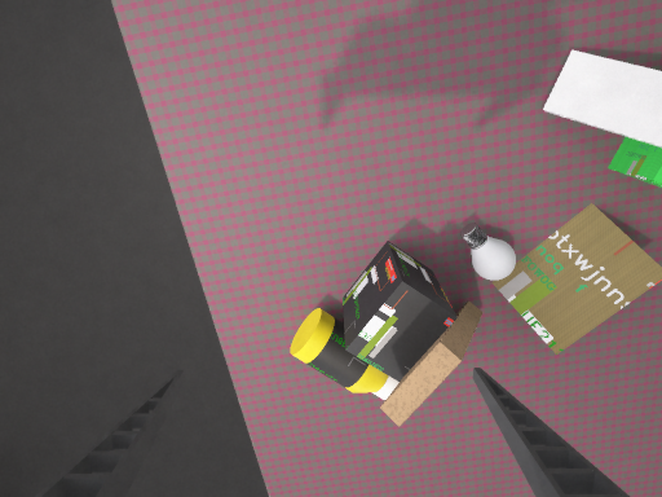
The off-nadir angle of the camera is 21°.
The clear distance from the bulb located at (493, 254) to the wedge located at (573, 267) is 1.5 cm.
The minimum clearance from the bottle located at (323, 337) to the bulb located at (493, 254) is 11.3 cm.
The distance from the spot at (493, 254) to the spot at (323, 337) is 16.0 cm.
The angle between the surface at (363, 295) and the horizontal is 90°.
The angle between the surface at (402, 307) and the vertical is 90°.
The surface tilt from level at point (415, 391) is 29°.
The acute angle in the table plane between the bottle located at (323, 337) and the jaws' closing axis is 37°.
